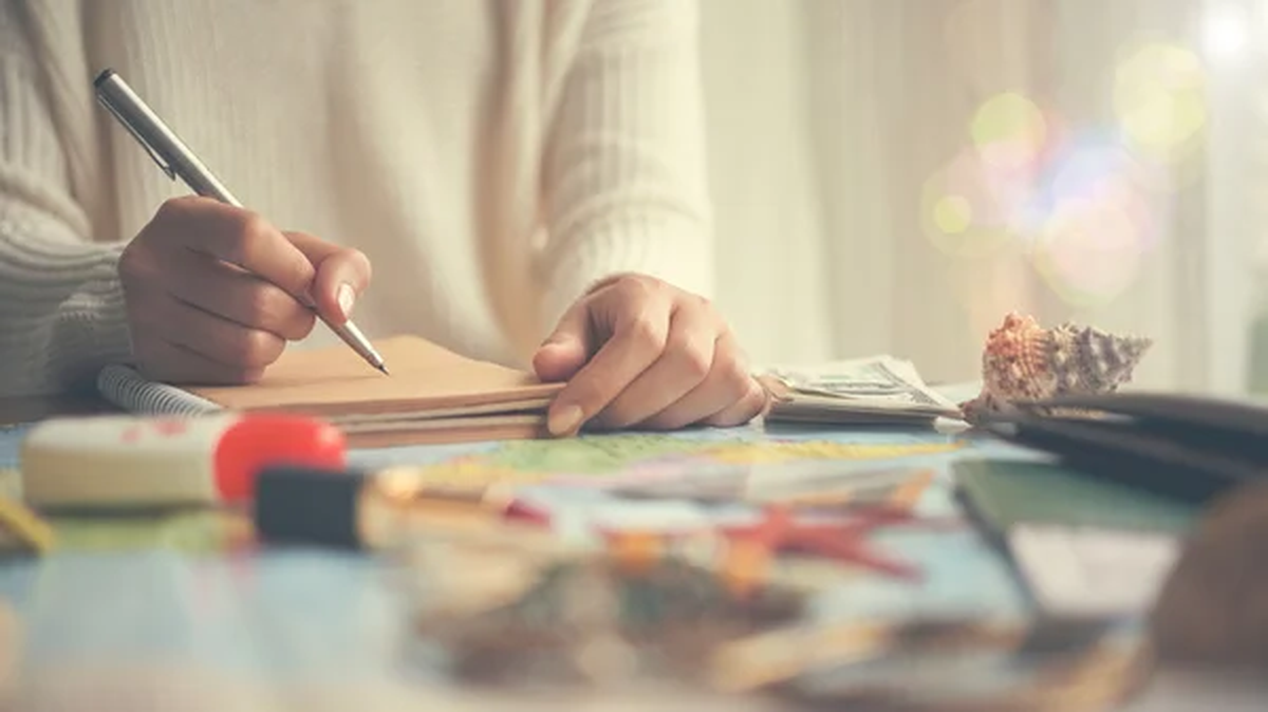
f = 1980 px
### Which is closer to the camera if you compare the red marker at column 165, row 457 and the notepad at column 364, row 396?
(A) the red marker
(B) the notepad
A

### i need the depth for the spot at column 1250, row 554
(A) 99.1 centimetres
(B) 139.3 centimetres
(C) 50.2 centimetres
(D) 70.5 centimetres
C

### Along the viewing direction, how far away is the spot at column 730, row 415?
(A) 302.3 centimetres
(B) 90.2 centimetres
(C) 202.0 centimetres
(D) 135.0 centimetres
B

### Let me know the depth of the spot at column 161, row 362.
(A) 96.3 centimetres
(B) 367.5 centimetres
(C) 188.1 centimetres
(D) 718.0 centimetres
A

